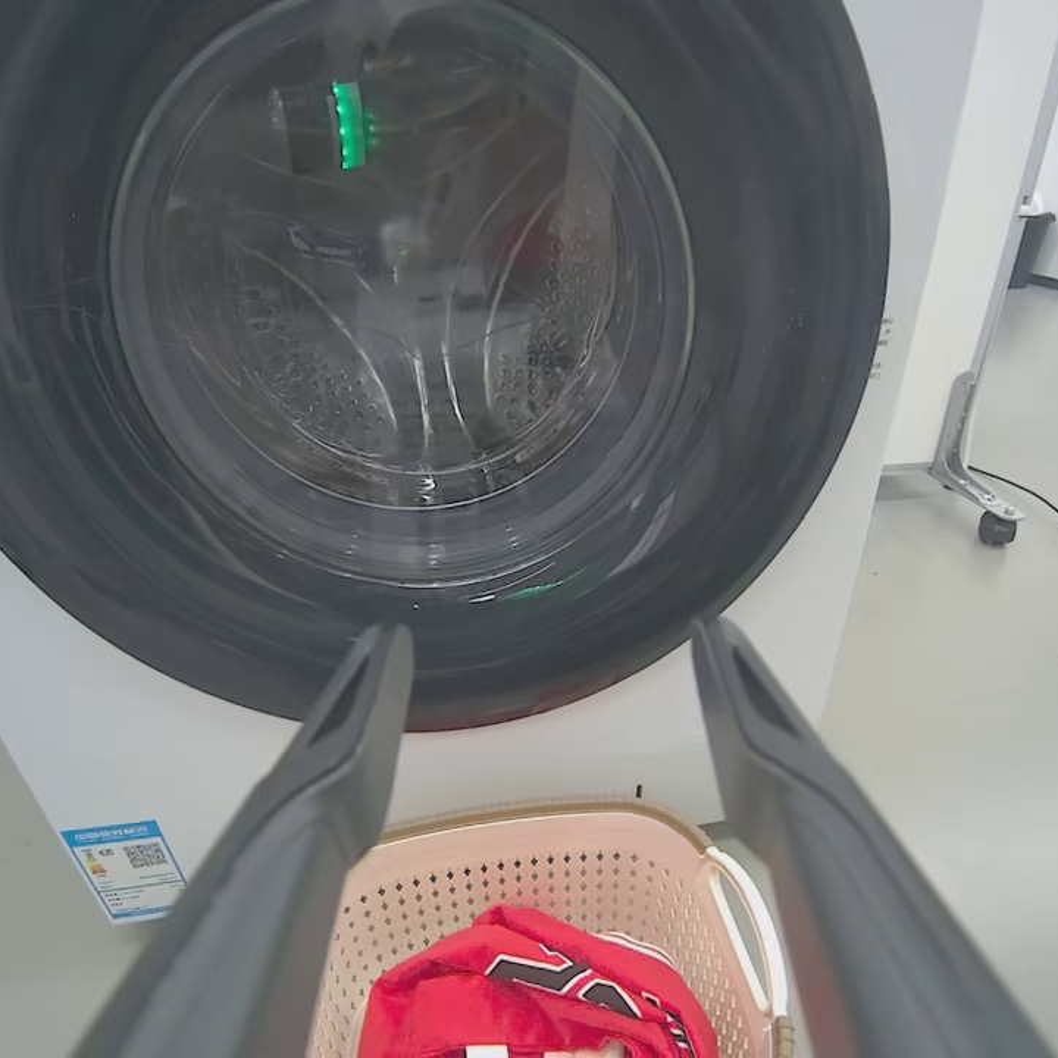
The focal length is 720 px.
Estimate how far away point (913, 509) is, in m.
1.175
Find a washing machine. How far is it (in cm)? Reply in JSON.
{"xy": [334, 310], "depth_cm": 40.8}
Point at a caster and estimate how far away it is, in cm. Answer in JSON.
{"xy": [992, 526], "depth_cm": 109.6}
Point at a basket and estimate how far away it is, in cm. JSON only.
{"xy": [601, 861], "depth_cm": 50.5}
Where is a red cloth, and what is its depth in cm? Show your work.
Location: (522, 986)
Endpoints: (376, 982), (684, 982)
Apparent size = 684 - 376 = 308 px
Real size ≈ 18.8 cm
Distance from the camera = focal length · real size / apparent size = 720 · 18.8 / 308 = 43.9 cm
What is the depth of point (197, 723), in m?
0.464
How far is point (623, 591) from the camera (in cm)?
42.5
